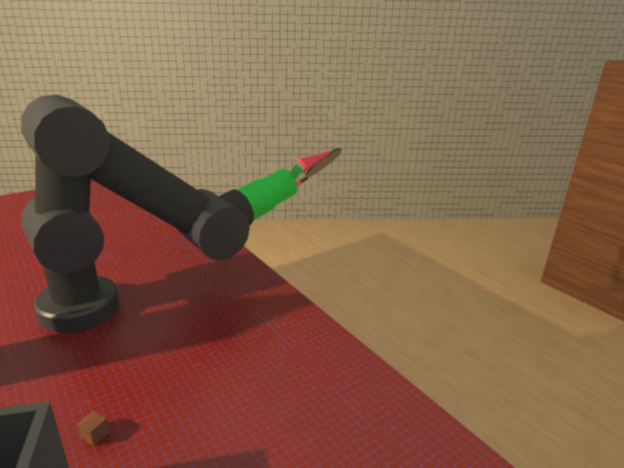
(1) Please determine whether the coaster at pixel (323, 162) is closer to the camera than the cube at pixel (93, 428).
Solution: Nope.
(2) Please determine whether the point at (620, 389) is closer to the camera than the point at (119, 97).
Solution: Yep.
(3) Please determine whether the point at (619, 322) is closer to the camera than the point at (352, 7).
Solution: Yep.
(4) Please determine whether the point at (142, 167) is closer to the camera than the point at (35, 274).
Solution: Yep.
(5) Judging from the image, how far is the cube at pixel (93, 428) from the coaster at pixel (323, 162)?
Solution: Around 0.665 meters.
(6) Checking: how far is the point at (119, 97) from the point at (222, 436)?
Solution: Around 2.539 meters.
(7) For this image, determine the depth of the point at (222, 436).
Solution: Around 0.571 meters.
